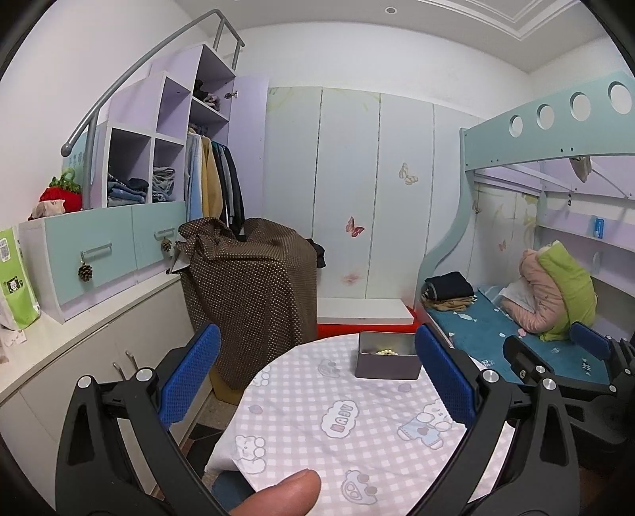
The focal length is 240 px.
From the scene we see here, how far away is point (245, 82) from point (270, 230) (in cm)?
105.6

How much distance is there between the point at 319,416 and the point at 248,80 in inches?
70.93

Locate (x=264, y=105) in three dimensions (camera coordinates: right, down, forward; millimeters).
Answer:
(-352, -985, 1362)

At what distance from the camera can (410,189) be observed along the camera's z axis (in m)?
1.499

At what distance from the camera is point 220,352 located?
3.247 ft

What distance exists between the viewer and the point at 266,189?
154.1 centimetres

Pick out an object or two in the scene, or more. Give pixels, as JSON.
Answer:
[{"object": "beads", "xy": [387, 351]}]

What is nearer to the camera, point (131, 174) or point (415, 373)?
point (415, 373)

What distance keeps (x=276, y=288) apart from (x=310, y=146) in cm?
102.8

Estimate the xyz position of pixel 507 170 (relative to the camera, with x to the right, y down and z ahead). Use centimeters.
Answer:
(142.8, -64.2, 134.7)

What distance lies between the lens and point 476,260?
1.556m

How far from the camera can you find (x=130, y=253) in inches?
26.70

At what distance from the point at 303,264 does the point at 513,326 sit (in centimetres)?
130.4

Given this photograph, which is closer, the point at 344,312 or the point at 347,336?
the point at 347,336

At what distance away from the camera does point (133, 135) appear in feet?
2.104

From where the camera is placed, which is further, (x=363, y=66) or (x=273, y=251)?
(x=363, y=66)

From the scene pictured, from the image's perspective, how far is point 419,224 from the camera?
1546 millimetres

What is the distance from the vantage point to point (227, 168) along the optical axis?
1281mm
